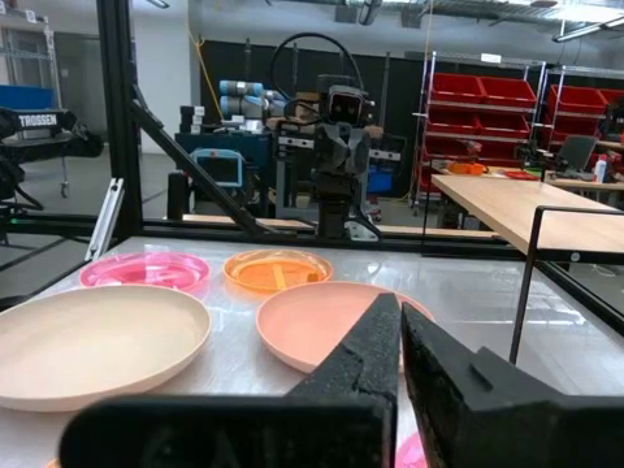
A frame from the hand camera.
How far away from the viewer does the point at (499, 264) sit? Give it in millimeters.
711mm
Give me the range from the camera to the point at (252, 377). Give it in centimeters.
38.8cm
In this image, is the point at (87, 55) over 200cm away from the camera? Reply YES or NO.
YES
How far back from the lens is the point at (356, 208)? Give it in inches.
30.2in
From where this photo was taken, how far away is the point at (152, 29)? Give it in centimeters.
412.3cm
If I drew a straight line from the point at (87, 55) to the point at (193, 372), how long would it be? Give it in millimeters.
4467mm
